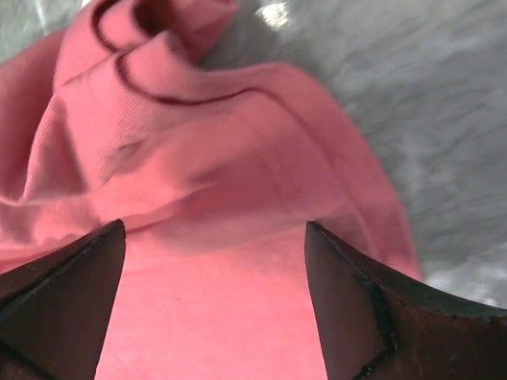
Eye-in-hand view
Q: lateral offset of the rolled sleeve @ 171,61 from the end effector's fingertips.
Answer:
1.0cm to the left.
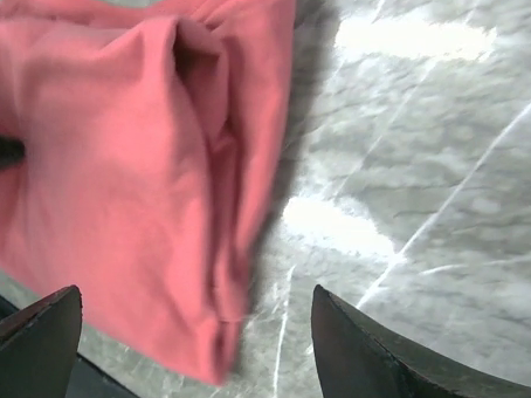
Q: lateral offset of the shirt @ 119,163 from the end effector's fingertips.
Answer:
4.6cm to the left.
